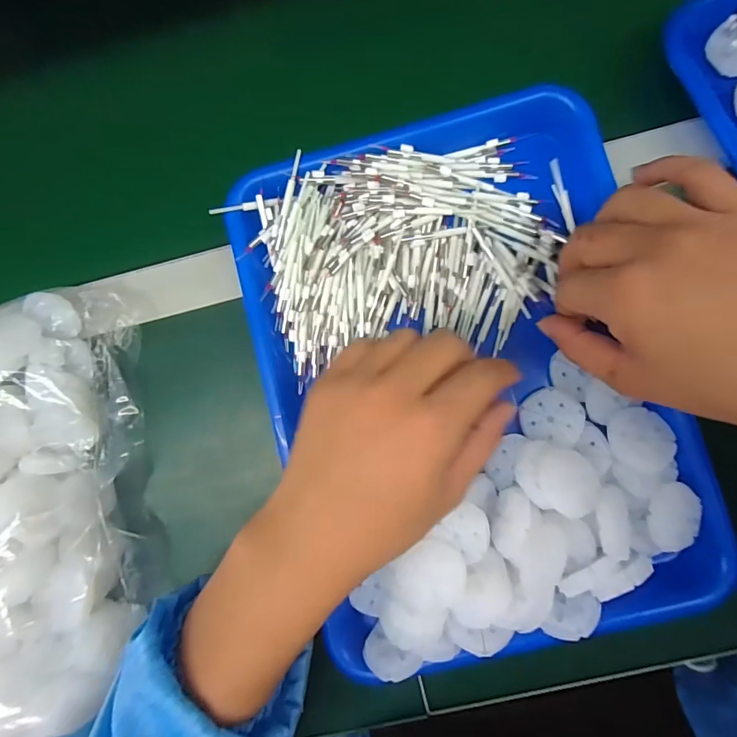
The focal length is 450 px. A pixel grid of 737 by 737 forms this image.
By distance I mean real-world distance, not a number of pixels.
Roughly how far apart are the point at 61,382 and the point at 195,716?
209 mm

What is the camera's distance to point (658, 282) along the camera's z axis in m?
0.191

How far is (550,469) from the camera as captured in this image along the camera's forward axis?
0.259 metres

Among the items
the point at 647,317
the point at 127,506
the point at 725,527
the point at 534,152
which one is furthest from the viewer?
the point at 127,506

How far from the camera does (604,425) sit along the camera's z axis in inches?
10.71

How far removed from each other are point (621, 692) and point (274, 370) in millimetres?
304

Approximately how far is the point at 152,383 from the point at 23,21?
18.24 inches

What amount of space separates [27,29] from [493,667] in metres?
0.750

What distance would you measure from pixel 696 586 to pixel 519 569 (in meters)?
0.106

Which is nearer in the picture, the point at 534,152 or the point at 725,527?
the point at 725,527

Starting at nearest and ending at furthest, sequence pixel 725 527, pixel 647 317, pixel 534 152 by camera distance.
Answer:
1. pixel 647 317
2. pixel 725 527
3. pixel 534 152

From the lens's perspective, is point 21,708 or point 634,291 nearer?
point 634,291

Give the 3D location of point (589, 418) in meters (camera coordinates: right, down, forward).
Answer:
(0.140, 0.030, 0.278)

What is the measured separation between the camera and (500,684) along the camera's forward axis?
31.2cm

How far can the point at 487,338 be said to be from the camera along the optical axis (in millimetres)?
296

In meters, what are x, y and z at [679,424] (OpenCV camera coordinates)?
(0.186, 0.032, 0.260)

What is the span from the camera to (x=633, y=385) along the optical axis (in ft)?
0.723

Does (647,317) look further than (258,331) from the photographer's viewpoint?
No

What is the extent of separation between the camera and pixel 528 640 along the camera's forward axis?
26.5 centimetres

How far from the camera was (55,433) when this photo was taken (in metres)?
0.308

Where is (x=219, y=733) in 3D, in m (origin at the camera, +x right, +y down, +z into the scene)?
(-0.066, 0.162, 0.219)

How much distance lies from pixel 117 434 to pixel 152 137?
1.656 feet

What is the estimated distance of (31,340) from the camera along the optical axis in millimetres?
319
